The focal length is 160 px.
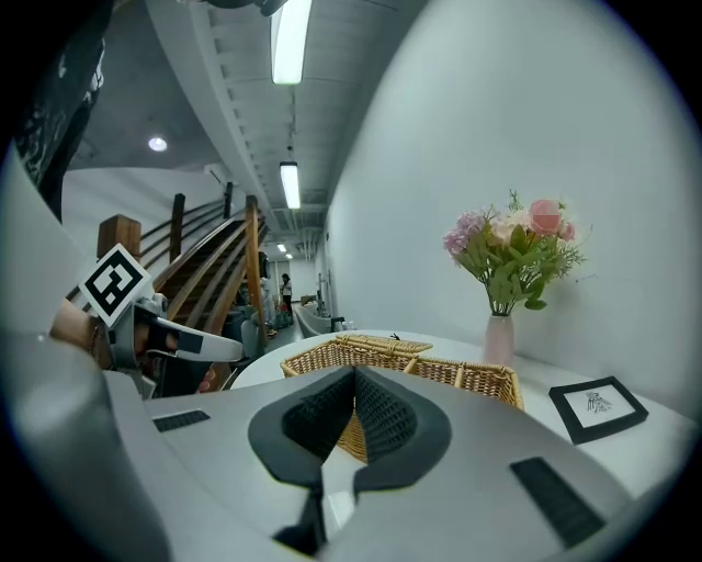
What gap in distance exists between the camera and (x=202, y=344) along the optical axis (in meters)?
0.129

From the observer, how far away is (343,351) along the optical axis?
1.044ft

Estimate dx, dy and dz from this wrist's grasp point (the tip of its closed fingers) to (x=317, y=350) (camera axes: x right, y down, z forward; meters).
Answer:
(-0.063, 0.077, 0.199)

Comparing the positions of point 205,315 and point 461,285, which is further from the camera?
point 205,315

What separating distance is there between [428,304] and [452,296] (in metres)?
0.130

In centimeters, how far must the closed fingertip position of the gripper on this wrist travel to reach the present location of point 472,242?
25.5

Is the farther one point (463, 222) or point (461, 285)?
point (461, 285)

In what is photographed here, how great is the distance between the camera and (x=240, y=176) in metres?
1.780

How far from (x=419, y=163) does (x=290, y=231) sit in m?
4.210

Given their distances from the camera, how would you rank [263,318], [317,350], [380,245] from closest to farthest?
[317,350] < [380,245] < [263,318]

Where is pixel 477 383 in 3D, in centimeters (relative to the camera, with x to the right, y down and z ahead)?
(16.5, 13.3, 17.1)

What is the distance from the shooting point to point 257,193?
91.86 inches

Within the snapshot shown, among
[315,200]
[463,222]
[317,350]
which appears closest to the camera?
[463,222]

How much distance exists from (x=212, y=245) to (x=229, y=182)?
14.489 feet

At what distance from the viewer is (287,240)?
13.835 ft

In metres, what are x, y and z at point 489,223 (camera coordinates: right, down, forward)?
(0.212, -0.093, 0.209)

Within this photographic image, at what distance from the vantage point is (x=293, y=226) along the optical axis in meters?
3.881

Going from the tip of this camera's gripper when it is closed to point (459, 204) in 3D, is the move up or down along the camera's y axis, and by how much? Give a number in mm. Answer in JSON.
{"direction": "up", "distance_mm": 290}

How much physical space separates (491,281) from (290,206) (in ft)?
10.305

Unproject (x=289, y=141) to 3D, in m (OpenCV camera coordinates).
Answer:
(-0.783, -1.730, 1.584)

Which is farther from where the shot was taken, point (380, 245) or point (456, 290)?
point (380, 245)

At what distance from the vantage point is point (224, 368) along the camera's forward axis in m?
1.342

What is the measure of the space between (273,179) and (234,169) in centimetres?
82.2

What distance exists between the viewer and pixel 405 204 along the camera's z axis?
2.272 feet

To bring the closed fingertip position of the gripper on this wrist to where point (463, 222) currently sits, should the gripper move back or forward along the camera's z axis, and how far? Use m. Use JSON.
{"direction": "forward", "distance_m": 0.116}

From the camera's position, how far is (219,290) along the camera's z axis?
1.600 m

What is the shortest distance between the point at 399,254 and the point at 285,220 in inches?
150.50
